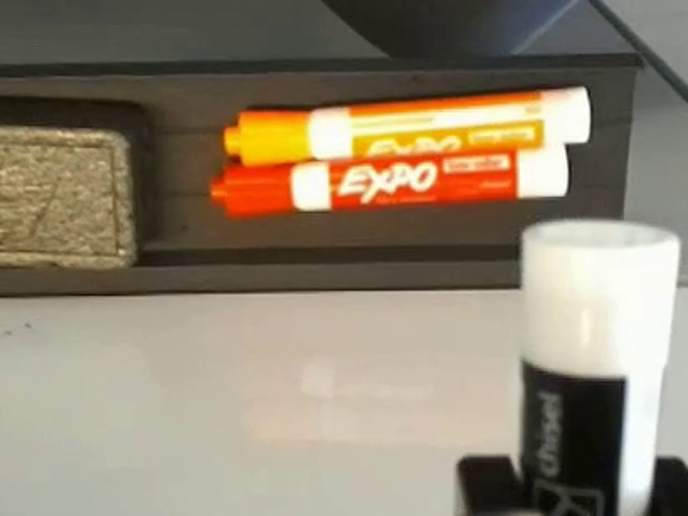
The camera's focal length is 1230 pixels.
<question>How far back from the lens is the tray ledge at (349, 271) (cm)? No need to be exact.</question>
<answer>44 cm</answer>
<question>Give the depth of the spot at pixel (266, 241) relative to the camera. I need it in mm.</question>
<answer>443 mm</answer>
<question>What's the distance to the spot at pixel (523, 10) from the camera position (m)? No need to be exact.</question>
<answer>0.56 m</answer>
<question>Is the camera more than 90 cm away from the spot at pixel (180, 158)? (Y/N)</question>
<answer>N</answer>
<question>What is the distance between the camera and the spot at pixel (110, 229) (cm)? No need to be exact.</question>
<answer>42 cm</answer>
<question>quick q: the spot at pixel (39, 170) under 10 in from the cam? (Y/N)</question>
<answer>N</answer>
